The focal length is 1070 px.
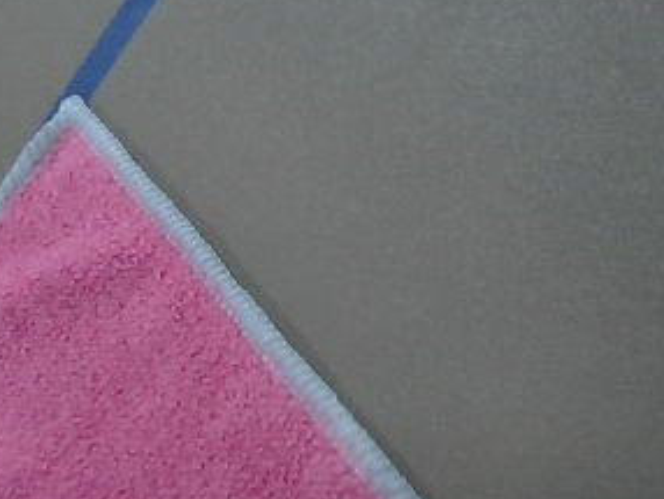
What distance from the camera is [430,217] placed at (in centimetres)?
22.3

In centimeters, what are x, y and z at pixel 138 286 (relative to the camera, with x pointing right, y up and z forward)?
(-4.6, -0.9, 25.7)

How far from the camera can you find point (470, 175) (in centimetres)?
22.1

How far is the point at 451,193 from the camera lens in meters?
0.222

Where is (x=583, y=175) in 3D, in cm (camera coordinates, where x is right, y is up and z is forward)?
(4.9, 1.4, 20.7)

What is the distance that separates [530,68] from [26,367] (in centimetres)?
14.3

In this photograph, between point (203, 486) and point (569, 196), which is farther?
point (203, 486)

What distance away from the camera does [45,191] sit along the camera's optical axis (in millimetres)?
286

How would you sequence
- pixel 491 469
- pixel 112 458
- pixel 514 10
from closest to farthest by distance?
pixel 491 469 < pixel 514 10 < pixel 112 458

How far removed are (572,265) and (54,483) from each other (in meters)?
0.132

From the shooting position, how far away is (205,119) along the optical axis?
0.265m

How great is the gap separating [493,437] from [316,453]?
0.125ft

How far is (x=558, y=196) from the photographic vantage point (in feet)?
0.684

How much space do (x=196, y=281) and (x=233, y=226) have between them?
1.6cm

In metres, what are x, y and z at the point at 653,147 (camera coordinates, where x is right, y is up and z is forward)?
(0.061, 0.019, 0.201)

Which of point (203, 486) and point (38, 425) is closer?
point (203, 486)

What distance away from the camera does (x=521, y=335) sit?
0.671 ft

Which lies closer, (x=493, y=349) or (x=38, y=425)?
(x=493, y=349)

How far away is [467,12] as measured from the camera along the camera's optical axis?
23.1 cm

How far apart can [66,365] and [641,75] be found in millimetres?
150

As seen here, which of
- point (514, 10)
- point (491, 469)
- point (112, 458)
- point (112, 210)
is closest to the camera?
point (491, 469)

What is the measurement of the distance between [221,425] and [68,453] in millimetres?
44

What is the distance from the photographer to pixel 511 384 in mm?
203
